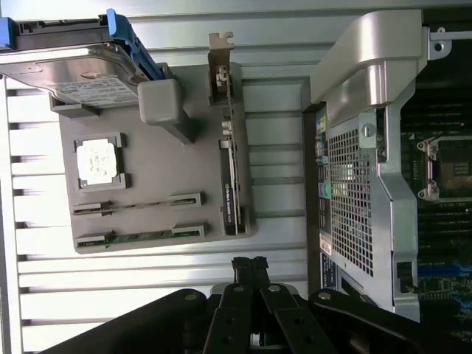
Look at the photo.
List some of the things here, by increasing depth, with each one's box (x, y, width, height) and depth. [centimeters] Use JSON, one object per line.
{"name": "hard drive", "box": [0, 10, 166, 98], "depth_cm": 21.2}
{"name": "CPU chip", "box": [74, 133, 55, 59], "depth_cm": 32.5}
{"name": "gray plastic tray", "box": [60, 64, 195, 189], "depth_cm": 33.8}

